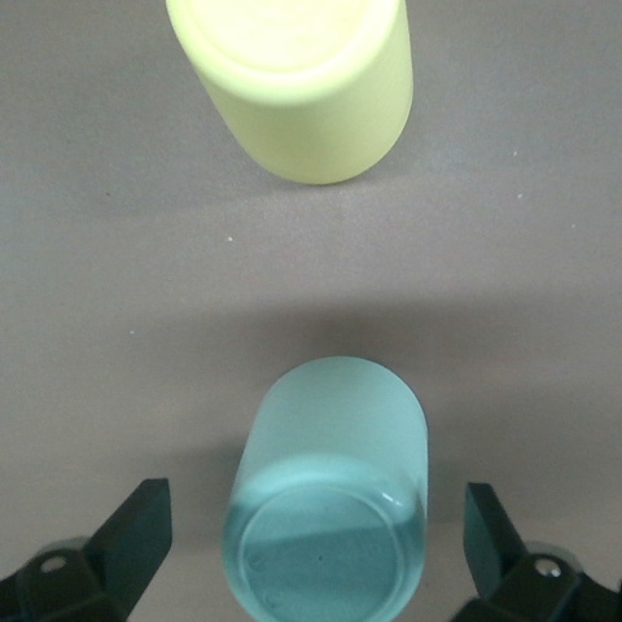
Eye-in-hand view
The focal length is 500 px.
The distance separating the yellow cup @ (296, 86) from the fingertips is 12.2 centimetres.
